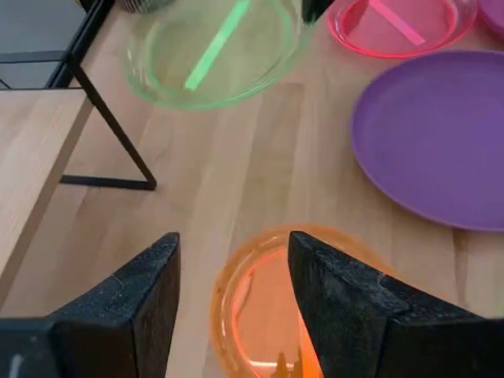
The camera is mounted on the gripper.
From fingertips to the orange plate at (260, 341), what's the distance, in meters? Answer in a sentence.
The orange plate at (260, 341) lies roughly 0.21 m from the fingertips.

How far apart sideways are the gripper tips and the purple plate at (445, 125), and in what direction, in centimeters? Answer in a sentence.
Relative to the jaws, the side-to-side position of the purple plate at (445, 125) is 23 cm right.

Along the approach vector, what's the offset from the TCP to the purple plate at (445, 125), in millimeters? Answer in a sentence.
Moving straight along its axis, the tool tip reaches the level of the purple plate at (445, 125) after 238 mm.

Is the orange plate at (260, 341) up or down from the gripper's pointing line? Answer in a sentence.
In the gripper frame, the vertical direction toward the orange plate at (260, 341) is down.

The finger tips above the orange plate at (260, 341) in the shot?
Yes.

